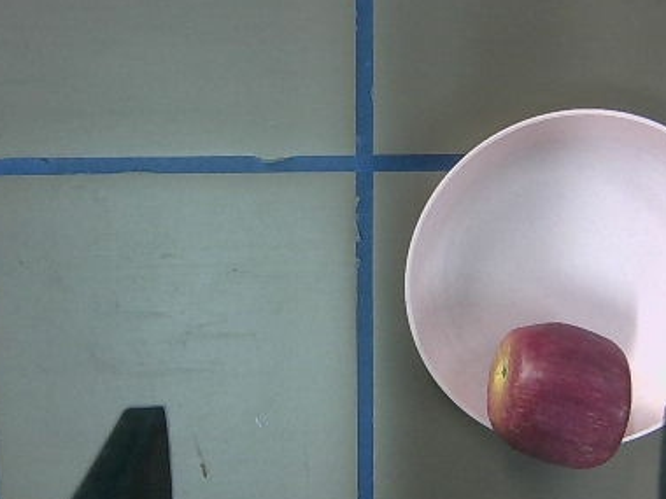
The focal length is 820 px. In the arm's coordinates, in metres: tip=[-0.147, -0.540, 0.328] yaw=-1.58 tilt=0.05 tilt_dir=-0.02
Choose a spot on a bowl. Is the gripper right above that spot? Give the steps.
Bowl: pixel (588, 217)
Where the gripper would land: (386, 209)
Error right in the image ≈ 0.117 m
Error up in the image ≈ -0.006 m
Image right, in the arm's axes = (cos(yaw), sin(yaw)) = (cos(-1.58), sin(-1.58)) = (-0.009, -1.000)
Image up, in the arm's axes = (-sin(yaw), cos(yaw)) = (1.000, -0.009)
Move = error right * image right + error up * image up = 0.117 * (-0.009, -1.000) + (-0.006) * (1.000, -0.009) = (-0.007, -0.117) m
Goal = tip + move = (-0.147, -0.540) + (-0.007, -0.117) = (-0.154, -0.657) m
Length of the move = sqrt((-0.007)^2 + (-0.117)^2) = 0.117 m
Lined up (within 0.02 m)? 0.117 >= 0.02, so no
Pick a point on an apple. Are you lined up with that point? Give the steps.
Apple: pixel (559, 380)
Where the gripper would land: (386, 209)
Error right in the image ≈ 0.088 m
Error up in the image ≈ -0.081 m
Image right, in the arm's axes = (cos(yaw), sin(yaw)) = (cos(-1.58), sin(-1.58)) = (-0.009, -1.000)
Image up, in the arm's axes = (-sin(yaw), cos(yaw)) = (1.000, -0.009)
Move = error right * image right + error up * image up = 0.088 * (-0.009, -1.000) + (-0.081) * (1.000, -0.009) = (-0.082, -0.087) m
Goal = tip + move = (-0.147, -0.540) + (-0.082, -0.087) = (-0.229, -0.627) m
Length of the move = sqrt((-0.082)^2 + (-0.087)^2) = 0.120 m
Lined up (within 0.02 m)? 0.120 >= 0.02, so no
